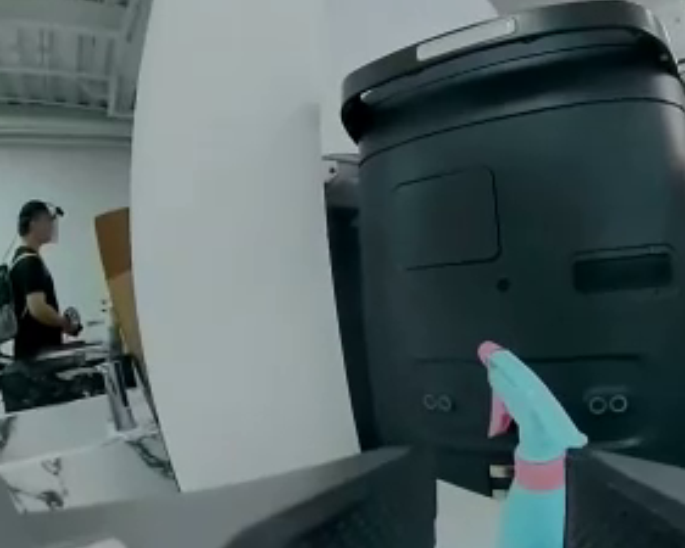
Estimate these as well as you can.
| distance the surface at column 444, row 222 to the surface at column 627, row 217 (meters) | 0.233 |
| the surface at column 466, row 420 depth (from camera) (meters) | 0.462 |
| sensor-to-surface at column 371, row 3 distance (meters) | 1.821 |
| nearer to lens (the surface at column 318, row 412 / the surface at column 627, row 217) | surface at column 627, row 217 |
